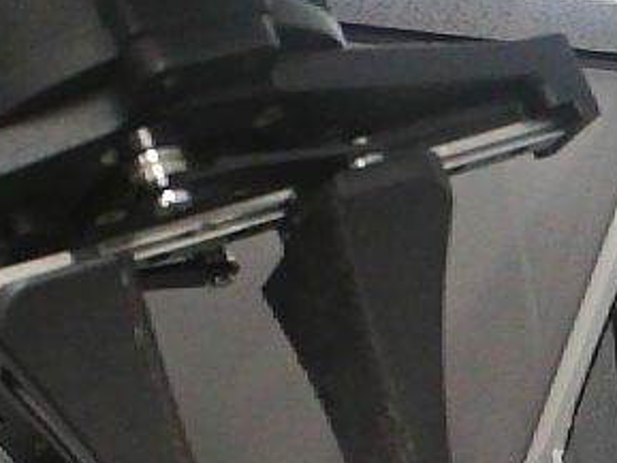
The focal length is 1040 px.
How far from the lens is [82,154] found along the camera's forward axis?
5.98 inches

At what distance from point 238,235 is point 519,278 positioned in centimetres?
76.1

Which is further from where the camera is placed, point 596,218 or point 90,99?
point 596,218

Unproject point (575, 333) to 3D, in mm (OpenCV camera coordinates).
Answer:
(236, 91, 916)

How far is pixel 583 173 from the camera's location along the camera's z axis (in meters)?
0.848

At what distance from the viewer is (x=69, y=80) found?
14.8cm

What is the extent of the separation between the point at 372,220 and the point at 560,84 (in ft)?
0.164

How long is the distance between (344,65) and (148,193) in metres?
0.037

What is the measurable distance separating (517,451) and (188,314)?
36.3 centimetres

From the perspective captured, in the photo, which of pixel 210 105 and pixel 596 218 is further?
pixel 596 218

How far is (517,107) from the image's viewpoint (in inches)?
7.46

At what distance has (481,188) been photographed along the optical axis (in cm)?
86.8

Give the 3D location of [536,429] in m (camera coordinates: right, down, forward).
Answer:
(0.223, 0.194, 1.006)

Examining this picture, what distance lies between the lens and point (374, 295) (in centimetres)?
16.3

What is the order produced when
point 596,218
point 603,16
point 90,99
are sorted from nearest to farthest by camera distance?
point 90,99 → point 603,16 → point 596,218

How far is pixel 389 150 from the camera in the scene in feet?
0.569

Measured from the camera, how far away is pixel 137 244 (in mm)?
166

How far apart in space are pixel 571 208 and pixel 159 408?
0.757 metres

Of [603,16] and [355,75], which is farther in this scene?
[603,16]

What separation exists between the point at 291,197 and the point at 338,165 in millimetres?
12

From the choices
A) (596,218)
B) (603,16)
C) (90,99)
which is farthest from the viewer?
(596,218)

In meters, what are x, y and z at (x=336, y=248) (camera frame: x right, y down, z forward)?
(0.004, 0.003, 0.167)

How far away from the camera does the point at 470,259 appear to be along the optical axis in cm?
91.0
